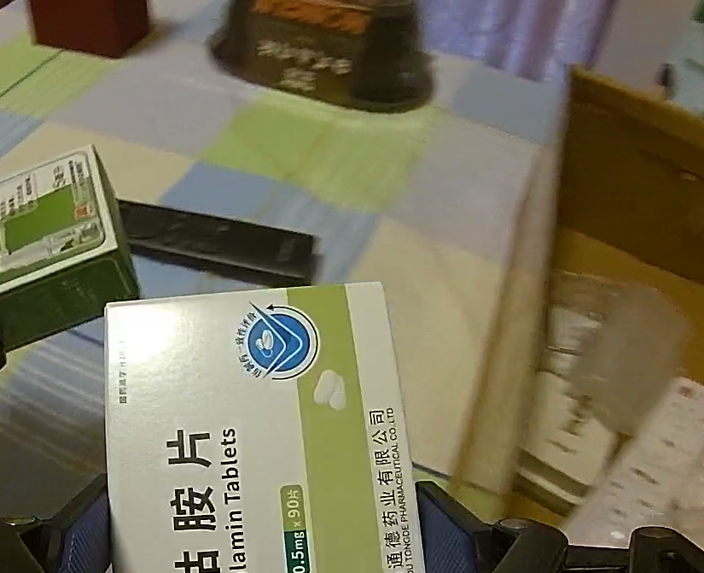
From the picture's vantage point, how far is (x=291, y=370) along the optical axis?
0.435 ft

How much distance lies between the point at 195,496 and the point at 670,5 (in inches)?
38.26

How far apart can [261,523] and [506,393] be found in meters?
0.150

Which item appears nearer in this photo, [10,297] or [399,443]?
[399,443]

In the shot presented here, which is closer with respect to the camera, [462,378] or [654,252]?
[462,378]

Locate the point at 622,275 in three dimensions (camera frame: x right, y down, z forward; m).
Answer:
(0.202, -0.011, 0.446)

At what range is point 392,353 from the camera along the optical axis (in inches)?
5.42

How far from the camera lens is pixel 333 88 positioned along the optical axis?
0.528m

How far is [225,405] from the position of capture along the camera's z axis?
128mm

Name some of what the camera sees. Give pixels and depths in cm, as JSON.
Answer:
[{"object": "white remote", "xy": [663, 458], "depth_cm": 29.0}]

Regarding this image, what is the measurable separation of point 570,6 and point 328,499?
1.446 meters

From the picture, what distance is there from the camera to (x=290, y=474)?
0.405 ft

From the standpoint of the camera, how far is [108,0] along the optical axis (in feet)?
1.659

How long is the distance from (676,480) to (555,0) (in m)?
1.300

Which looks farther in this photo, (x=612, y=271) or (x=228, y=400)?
(x=612, y=271)

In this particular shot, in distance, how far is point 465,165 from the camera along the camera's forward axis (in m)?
0.505

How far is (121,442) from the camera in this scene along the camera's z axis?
0.399 ft

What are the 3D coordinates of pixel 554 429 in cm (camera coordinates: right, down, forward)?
(10.4, 7.0, 30.8)
